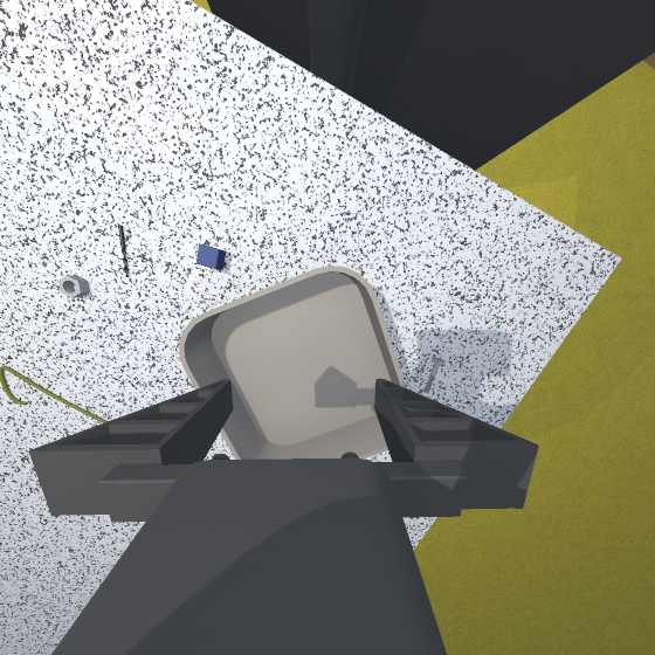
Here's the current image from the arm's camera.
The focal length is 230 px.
**Question:** Nearer to camera: the point at [587, 439], or the bolt seen at [433, 372]?
**Answer:** bolt seen at [433, 372]

**Question:** What distance separates the point at [436, 104] from the camera? In cm, please. Digits only.
**Answer:** 55.9

**Question:** How far away from the viewer does the point at [48, 154] sit? In cm, please. Digits only.
**Answer:** 21.3

**Question:** Is the gap between the camera and the cube seen at [211, 256] smaller than 40 cm?
**Answer:** yes

**Question:** Which has the larger distance to the camera, the point at [2, 532] or the point at [453, 248]?
**Answer:** point at [2, 532]

**Question:** Report the depth value at the bin seen at [297, 366]. In cm, please. Digits only.
**Answer:** 26.5

**Question:** The point at [181, 248]: more than 10 cm from the lens or not?
**Answer:** yes

